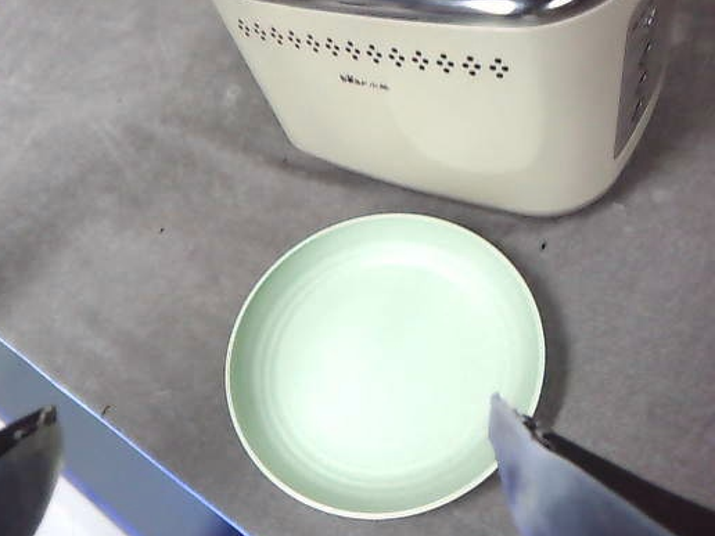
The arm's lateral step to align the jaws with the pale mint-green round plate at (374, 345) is six centimetres to the right.
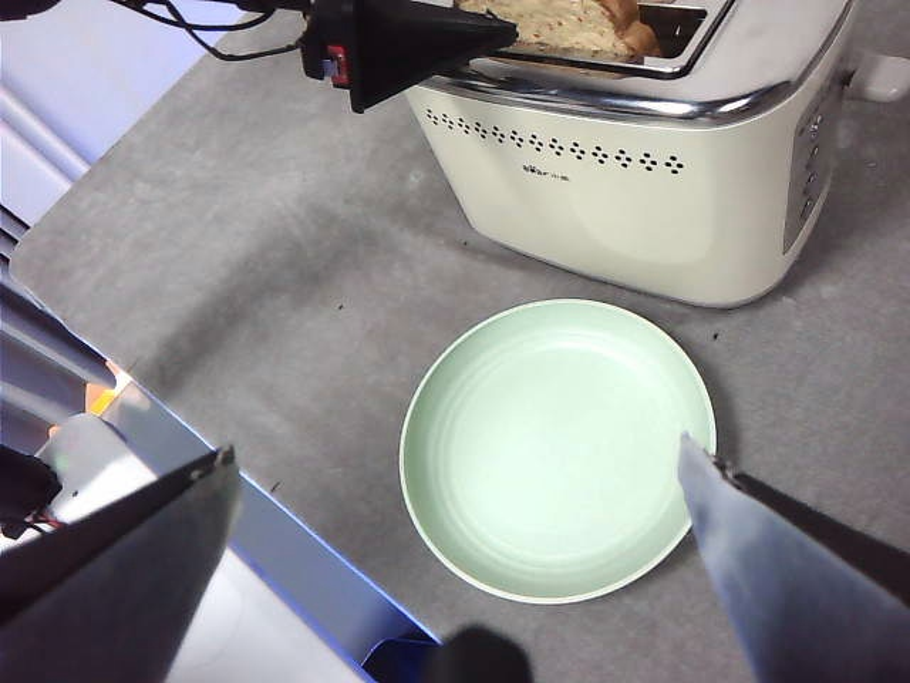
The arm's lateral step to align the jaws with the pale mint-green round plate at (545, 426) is five centimetres to the right.
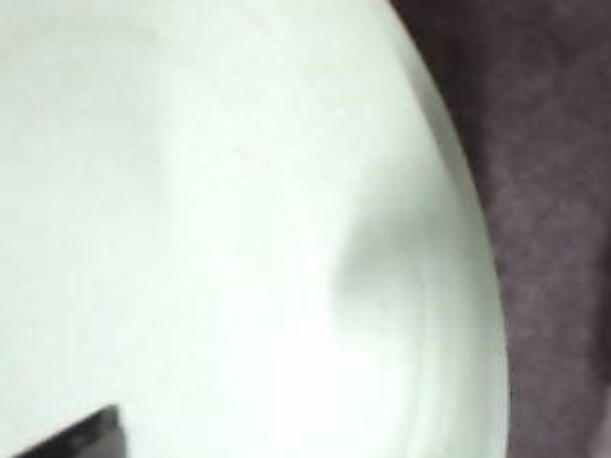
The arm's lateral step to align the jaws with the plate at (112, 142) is five centimetres to the left.
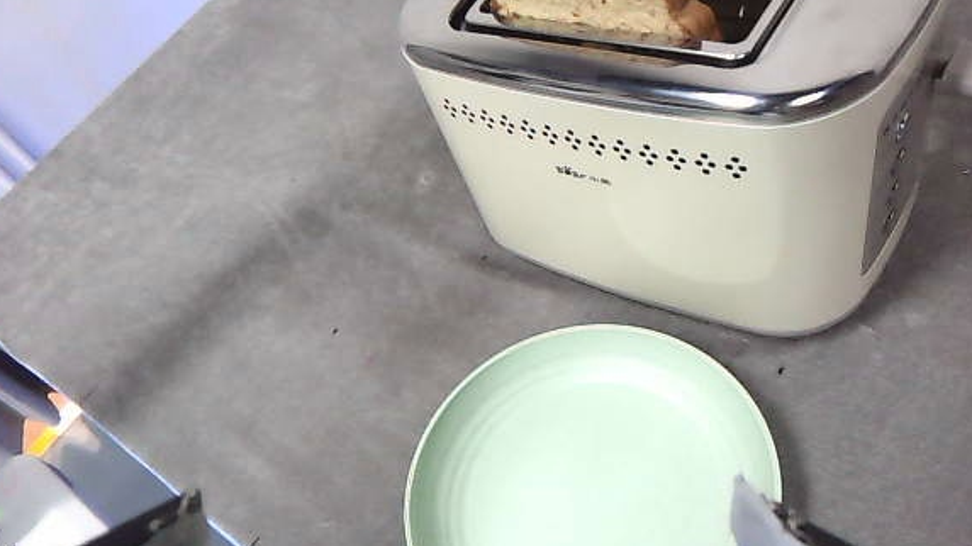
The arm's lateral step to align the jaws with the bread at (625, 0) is six centimetres to the right.
